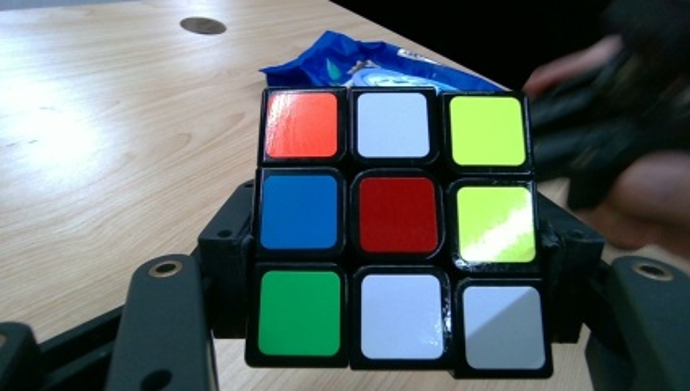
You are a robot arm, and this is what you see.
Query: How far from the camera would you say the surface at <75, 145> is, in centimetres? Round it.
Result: Along the camera's viewing axis, the surface at <75, 145> is 23 centimetres out.
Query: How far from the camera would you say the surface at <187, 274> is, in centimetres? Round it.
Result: Along the camera's viewing axis, the surface at <187, 274> is 7 centimetres out.
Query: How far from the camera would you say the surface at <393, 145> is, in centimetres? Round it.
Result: Along the camera's viewing axis, the surface at <393, 145> is 8 centimetres out.
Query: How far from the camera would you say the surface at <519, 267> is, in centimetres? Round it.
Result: Along the camera's viewing axis, the surface at <519, 267> is 7 centimetres out.
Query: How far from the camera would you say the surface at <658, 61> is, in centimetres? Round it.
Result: Along the camera's viewing axis, the surface at <658, 61> is 15 centimetres out.
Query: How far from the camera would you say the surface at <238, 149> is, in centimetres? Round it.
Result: Along the camera's viewing axis, the surface at <238, 149> is 26 centimetres out.
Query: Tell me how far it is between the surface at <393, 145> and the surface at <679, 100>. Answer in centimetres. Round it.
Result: Going straight from the surface at <393, 145> to the surface at <679, 100> covers 15 centimetres.
